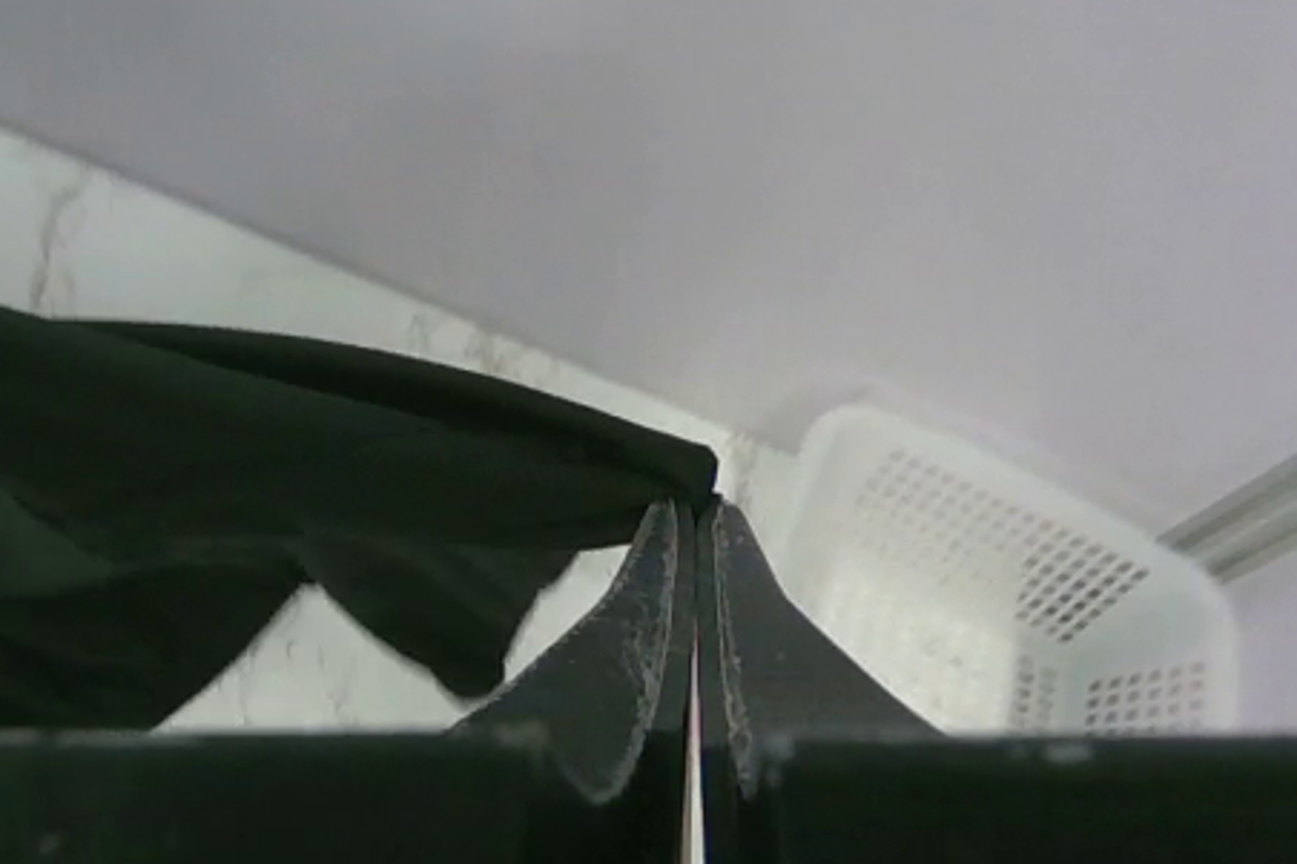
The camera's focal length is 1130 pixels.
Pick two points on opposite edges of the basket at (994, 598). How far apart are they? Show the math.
Actual size ≈ 25.2 cm
Edge pixels: (793, 504), (1229, 722)
Size in the image = √((1229 − 793)² + (722 − 504)²) = 487 px
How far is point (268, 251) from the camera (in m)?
0.667
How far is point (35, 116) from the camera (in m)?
0.648
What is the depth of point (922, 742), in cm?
3.5
